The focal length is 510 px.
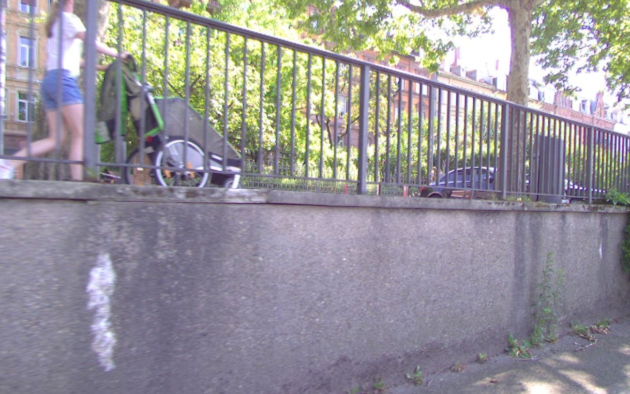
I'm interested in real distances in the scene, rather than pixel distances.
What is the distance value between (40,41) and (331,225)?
2.00 m

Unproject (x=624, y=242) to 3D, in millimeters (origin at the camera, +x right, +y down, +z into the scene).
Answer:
(4107, 586, 6659)

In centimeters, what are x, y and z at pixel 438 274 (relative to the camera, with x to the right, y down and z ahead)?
(105, 63, 430)

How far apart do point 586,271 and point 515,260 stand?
5.24ft

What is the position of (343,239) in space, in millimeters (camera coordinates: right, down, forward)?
(203, 290, 3651)

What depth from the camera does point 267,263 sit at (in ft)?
10.5

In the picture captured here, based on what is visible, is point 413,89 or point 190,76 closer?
point 190,76

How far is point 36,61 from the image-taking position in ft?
8.54

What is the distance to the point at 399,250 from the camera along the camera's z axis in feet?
13.2

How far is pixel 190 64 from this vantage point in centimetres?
313

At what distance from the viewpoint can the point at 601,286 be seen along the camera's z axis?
20.4 ft

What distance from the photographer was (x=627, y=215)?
6743mm

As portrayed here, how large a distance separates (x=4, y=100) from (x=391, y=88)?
8.88 feet

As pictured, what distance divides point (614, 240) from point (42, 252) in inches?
257

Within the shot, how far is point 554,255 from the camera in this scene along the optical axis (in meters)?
5.51

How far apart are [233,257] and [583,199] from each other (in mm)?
5642

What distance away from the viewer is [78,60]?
163 inches

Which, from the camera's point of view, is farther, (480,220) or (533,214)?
(533,214)

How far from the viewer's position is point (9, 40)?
249cm

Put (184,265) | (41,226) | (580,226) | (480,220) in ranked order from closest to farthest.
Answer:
(41,226)
(184,265)
(480,220)
(580,226)

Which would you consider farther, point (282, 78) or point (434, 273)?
point (434, 273)

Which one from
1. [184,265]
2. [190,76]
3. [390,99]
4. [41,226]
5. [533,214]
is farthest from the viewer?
[533,214]

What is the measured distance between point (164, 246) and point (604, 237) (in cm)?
562
